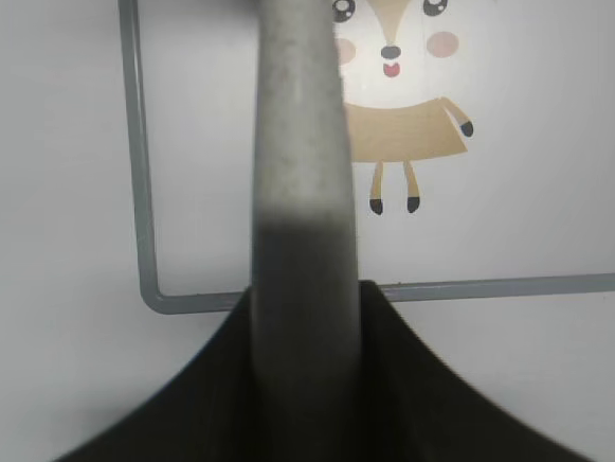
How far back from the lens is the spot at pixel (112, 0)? Around 0.226 m.
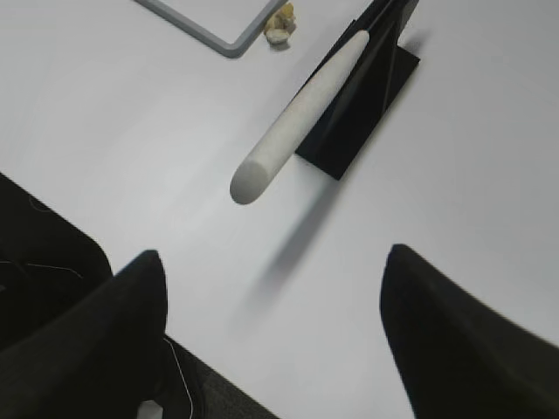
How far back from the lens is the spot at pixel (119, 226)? Around 0.348 m.
